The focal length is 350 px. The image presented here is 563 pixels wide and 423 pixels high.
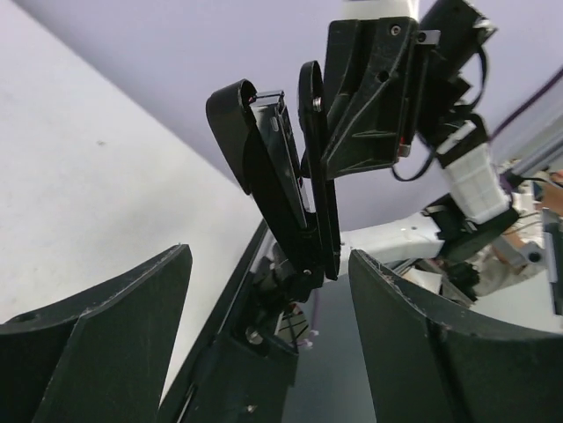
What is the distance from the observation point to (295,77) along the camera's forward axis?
27.63 inches

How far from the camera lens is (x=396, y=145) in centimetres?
25.2

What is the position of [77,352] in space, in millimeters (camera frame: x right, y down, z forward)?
(-41, 28, 69)

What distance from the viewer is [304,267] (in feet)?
0.830

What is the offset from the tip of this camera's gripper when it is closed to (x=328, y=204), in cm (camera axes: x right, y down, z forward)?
(3.5, -2.4, 6.6)

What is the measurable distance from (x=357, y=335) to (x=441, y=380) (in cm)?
70.0

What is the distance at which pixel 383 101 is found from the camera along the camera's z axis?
0.242 metres

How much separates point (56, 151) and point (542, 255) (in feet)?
3.065

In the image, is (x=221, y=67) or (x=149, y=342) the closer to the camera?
(x=149, y=342)

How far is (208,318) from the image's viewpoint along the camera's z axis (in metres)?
0.504

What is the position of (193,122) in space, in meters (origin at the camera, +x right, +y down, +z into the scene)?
(-0.194, -0.209, 0.783)

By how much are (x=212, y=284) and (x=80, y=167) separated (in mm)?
272

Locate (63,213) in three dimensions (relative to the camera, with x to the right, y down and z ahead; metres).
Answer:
(-0.290, -0.002, 0.461)

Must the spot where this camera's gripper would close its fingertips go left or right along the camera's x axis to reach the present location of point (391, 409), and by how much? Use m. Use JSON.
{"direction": "right", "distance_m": 0.034}

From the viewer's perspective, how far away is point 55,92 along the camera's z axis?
0.603 meters

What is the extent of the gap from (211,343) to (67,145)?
0.381 meters

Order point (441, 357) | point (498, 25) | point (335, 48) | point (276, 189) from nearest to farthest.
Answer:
point (441, 357), point (276, 189), point (335, 48), point (498, 25)

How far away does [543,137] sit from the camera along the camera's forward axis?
67.5 centimetres

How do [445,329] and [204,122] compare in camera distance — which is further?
[204,122]

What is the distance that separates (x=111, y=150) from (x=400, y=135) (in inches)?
20.47

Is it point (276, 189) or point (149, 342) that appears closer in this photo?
point (149, 342)

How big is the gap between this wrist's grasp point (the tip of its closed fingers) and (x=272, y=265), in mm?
496

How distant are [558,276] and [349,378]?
377 mm

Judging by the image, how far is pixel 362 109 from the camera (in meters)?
0.222

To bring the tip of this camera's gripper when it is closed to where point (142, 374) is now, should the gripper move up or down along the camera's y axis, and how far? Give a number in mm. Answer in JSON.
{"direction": "down", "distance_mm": 30}

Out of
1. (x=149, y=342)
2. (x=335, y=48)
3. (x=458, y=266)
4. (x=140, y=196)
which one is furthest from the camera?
(x=458, y=266)

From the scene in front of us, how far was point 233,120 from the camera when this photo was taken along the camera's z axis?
7.19 inches
